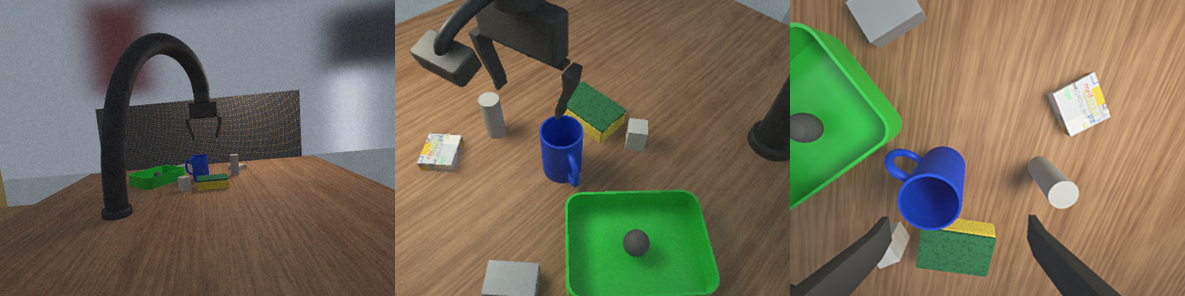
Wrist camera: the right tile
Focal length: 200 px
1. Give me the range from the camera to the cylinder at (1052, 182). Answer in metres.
I'd say 0.228 m.
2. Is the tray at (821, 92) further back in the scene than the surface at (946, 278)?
No.
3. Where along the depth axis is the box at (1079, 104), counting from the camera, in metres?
The box at (1079, 104) sits about 0.264 m away.
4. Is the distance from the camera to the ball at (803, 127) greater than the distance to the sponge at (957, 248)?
No.
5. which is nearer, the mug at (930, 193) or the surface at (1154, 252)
The mug at (930, 193) is closer to the camera.
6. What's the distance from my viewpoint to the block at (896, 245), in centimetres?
It's 28.9 cm away.
